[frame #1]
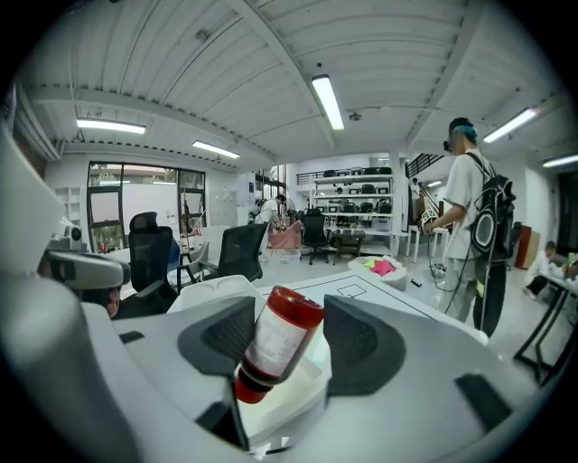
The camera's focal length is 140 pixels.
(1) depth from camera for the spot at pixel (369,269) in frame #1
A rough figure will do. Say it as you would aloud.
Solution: one hundred eighty-one centimetres
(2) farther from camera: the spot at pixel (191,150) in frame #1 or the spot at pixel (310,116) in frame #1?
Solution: the spot at pixel (191,150) in frame #1
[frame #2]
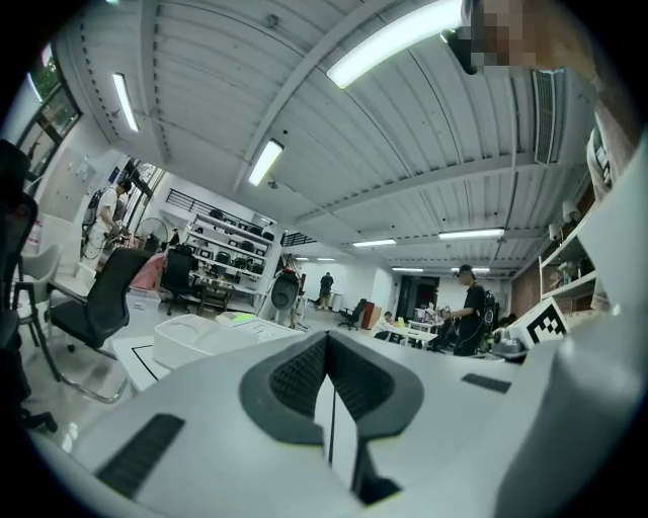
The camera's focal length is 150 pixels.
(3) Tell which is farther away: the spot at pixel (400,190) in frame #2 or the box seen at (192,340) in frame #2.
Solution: the spot at pixel (400,190) in frame #2
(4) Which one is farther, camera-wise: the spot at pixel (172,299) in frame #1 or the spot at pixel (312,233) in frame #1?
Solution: the spot at pixel (312,233) in frame #1
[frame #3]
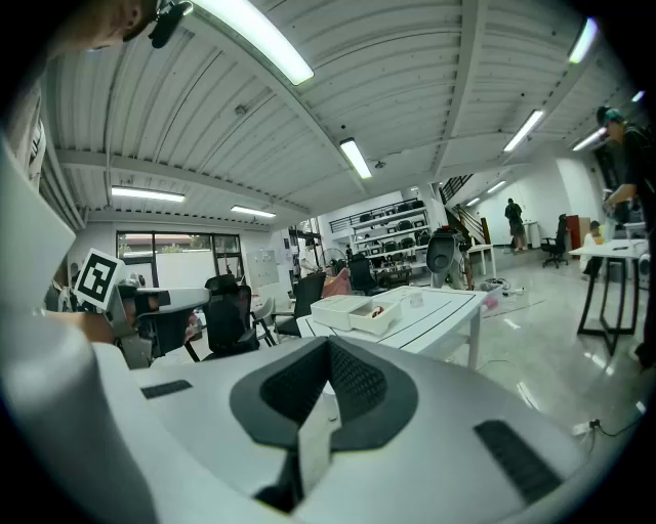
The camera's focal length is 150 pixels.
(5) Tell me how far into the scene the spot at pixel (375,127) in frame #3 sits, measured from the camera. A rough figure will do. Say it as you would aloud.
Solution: one hundred eighty-two centimetres
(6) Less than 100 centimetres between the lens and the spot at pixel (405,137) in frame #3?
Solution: no
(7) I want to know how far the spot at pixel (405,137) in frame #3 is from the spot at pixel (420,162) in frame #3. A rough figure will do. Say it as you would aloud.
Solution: one hundred eight centimetres
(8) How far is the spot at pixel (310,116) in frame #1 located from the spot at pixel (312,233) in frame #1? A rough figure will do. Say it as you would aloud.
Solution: two hundred thirty-five centimetres
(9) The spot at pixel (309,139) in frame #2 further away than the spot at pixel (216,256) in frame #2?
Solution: no
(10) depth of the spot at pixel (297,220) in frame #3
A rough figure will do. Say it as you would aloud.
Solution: four hundred sixty-seven centimetres
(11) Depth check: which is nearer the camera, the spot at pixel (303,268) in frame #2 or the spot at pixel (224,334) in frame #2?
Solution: the spot at pixel (224,334) in frame #2
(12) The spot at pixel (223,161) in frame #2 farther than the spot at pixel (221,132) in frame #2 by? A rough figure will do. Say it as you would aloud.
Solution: sixty-five centimetres
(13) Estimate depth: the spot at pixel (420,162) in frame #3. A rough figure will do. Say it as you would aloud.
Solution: two hundred eighty-one centimetres
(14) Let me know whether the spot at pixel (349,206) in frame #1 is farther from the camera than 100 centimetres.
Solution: yes
